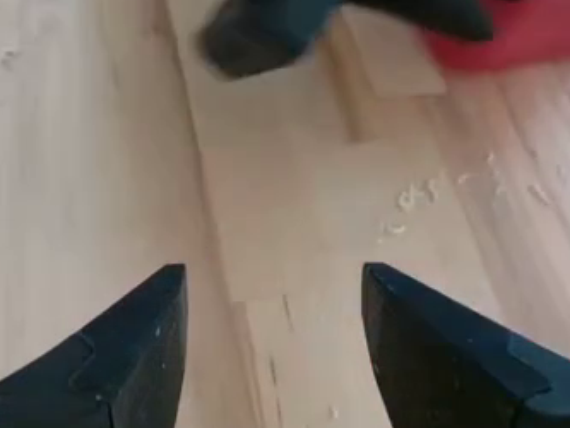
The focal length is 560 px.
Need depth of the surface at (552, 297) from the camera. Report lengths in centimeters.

25.0 cm

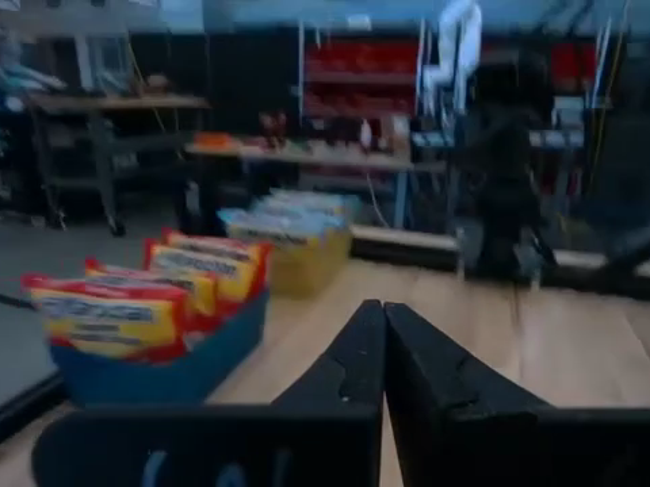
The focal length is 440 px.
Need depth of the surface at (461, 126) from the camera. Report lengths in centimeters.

43.1 cm

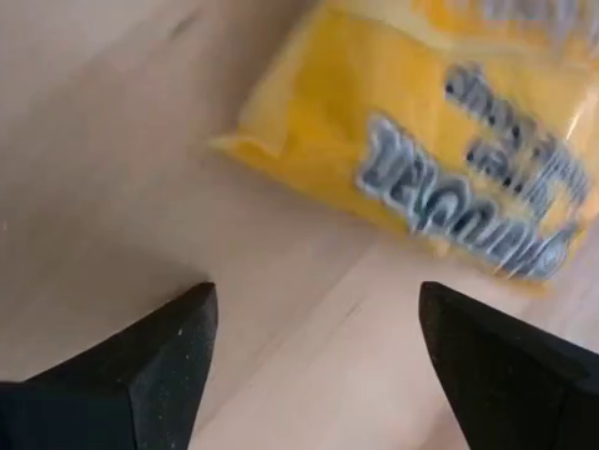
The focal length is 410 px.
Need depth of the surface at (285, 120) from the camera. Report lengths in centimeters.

8.2 cm

